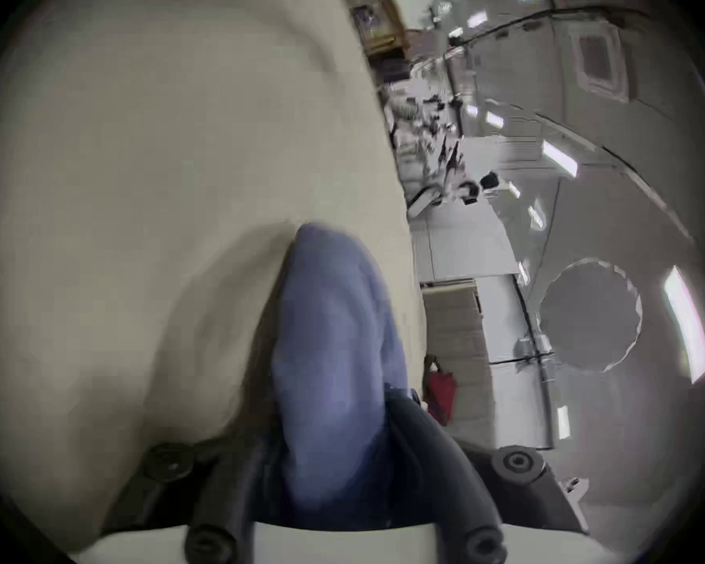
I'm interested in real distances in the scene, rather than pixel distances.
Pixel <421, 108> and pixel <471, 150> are 2.75m apart.
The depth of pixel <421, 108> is 2.66m.
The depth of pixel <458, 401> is 0.86m.
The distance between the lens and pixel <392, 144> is 4.13m.
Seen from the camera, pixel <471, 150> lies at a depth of 4.51m.
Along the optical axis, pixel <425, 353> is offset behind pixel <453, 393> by 0.21m.
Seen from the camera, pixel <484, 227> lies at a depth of 3.03m.
